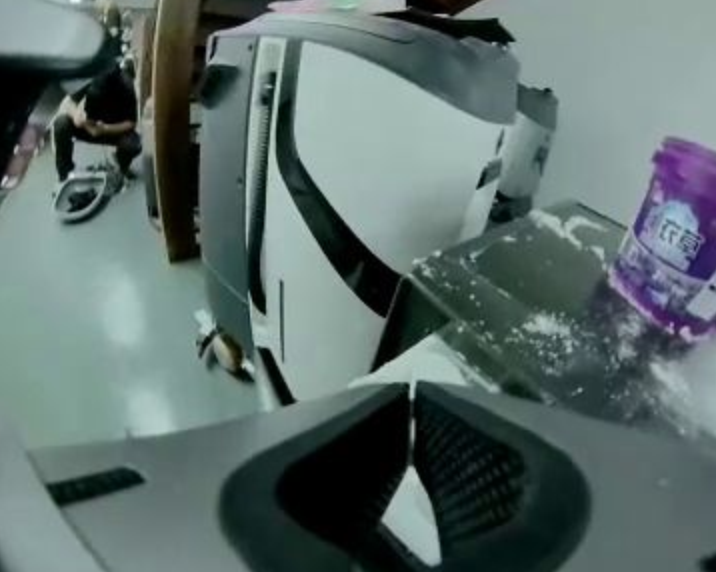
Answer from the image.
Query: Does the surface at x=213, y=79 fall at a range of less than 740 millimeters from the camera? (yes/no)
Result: Yes.
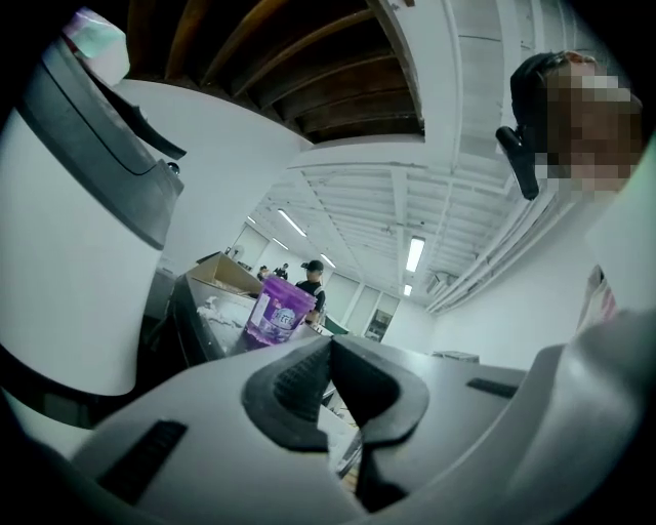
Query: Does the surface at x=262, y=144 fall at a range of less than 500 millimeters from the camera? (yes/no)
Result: No.
